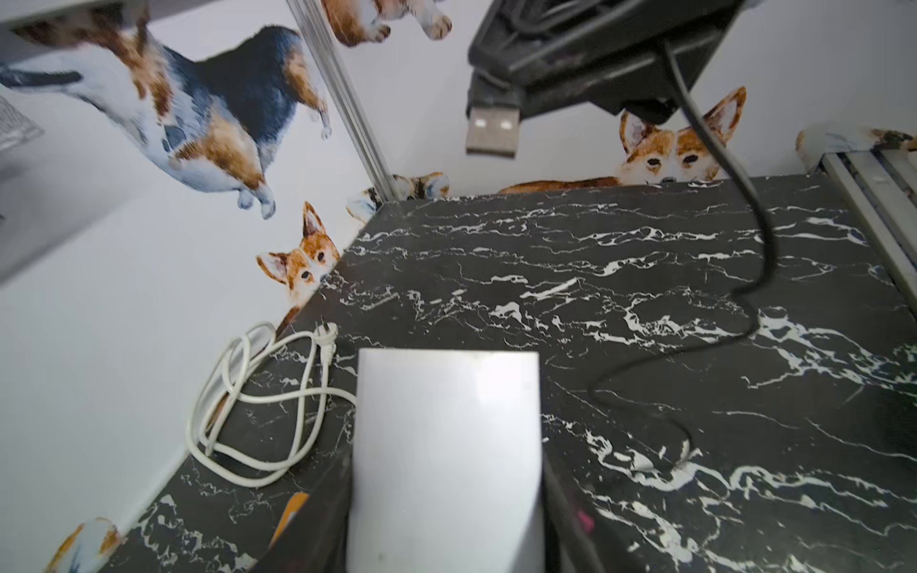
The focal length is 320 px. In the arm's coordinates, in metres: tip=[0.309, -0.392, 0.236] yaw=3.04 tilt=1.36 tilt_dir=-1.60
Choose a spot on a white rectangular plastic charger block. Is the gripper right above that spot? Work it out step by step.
White rectangular plastic charger block: pixel (447, 426)
Where the gripper would land: (449, 460)
Offset right in the picture: about 0.009 m
Offset up in the picture: about -0.006 m, after correcting for the viewing angle (in raw pixels, the point is above the landing spot)
Picture right, in the arm's axes = (cos(yaw), sin(yaw)) = (cos(3.04), sin(3.04)) = (-0.995, 0.101)
Picture up, in the arm's axes = (-sin(yaw), cos(yaw)) = (-0.101, -0.995)
Move = offset right * picture right + offset up * picture up = 0.009 * (-0.995, 0.101) + (-0.006) * (-0.101, -0.995) = (-0.008, 0.007) m
Goal = tip + move = (0.309, -0.392) + (-0.008, 0.007) = (0.301, -0.385) m
Length of the move = sqrt((-0.008)^2 + 0.007^2) = 0.011 m
Lined up (within 0.02 m)? 0.011 < 0.02, so yes
